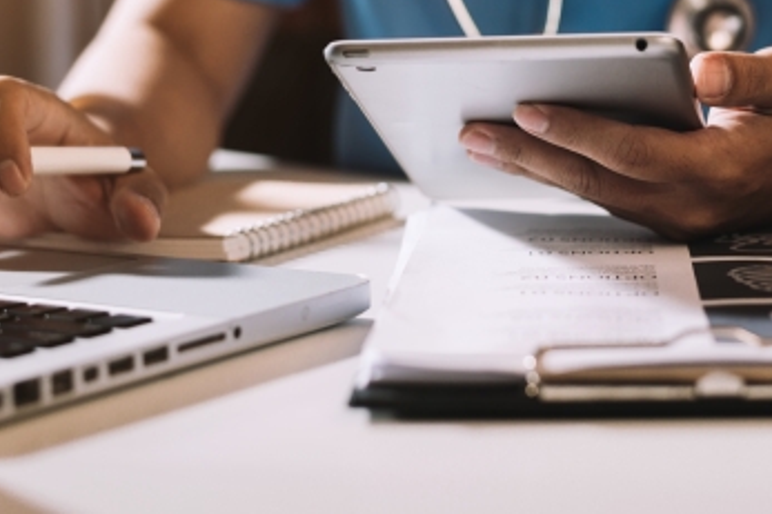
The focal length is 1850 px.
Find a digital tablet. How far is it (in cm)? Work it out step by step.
Pixel: (495, 87)
Opposite edges: (365, 110), (690, 78)
Span in the image = √((690 - 365)² + (110 - 78)²) = 327 px
Actual span ≈ 12.0 cm
Depth = focal length · actual span / span in the image = 1850 · 12.0 / 327 = 67.9 cm
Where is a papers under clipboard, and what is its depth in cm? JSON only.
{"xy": [706, 323], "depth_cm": 59.3}
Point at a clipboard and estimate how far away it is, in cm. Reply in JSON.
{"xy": [724, 390], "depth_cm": 56.4}
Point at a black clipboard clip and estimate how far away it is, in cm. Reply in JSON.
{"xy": [717, 372], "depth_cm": 56.3}
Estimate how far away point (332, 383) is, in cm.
61.0
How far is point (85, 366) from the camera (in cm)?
58.3
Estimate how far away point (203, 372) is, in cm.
62.0
